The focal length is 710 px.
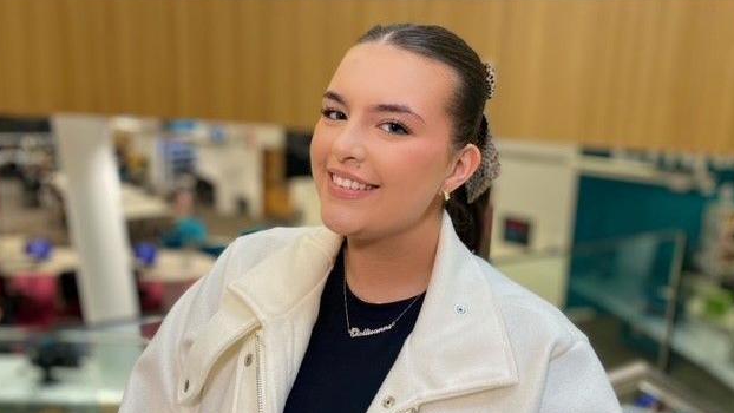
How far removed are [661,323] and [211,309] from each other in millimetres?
4989

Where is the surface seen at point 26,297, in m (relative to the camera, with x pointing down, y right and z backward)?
(1.05, -3.91, -8.14)

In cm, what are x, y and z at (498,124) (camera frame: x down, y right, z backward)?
(-47, 76, -406)

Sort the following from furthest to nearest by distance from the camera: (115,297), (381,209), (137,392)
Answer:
(115,297), (137,392), (381,209)

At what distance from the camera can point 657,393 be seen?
367 centimetres

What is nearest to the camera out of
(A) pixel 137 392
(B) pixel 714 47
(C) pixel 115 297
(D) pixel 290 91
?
(A) pixel 137 392

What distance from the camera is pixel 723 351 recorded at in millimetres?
5620

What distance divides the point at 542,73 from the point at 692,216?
12.7ft

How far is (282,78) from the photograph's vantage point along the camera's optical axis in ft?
14.7

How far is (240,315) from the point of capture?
4.43 feet

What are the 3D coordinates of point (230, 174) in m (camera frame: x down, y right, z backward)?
(-0.60, -2.54, -13.17)

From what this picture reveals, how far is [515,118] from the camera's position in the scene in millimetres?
4024

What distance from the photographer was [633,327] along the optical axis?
5703mm

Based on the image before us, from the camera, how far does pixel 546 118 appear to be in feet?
13.0

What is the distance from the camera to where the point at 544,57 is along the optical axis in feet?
12.7

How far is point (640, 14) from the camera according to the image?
363 centimetres

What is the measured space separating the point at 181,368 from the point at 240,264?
0.25m

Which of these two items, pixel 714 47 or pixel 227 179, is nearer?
pixel 714 47

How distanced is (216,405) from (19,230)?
451 inches

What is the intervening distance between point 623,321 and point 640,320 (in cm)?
16

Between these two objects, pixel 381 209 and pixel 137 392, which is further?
pixel 137 392

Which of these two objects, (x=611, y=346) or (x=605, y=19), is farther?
(x=611, y=346)

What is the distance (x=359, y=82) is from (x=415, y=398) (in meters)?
0.53
